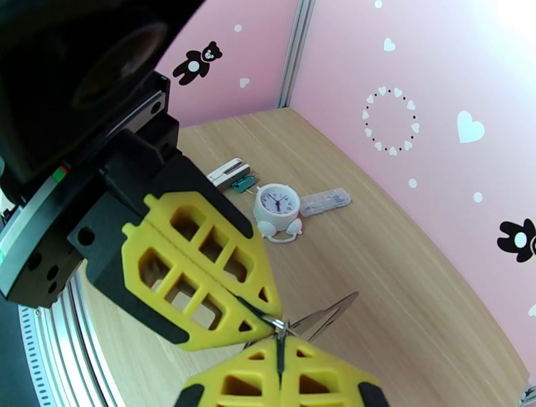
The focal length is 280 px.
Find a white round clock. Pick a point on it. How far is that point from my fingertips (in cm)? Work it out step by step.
Where the fingertips would meet: pixel (284, 350), depth ≈ 9.0 cm
White round clock: pixel (276, 208), depth ≈ 53.6 cm
Forward = object depth − fingertip depth = 53.6 − 9.0 = 44.6 cm
Right of the fingertips ≈ -0.6 cm
Down from the fingertips ≈ -5.3 cm
Total distance = √(forward² + right² + down²) = √(44.6² + (-0.6)² + (-5.3)²) = 44.9 cm
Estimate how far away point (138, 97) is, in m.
0.092
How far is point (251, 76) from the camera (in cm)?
79.9
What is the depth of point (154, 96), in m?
0.097
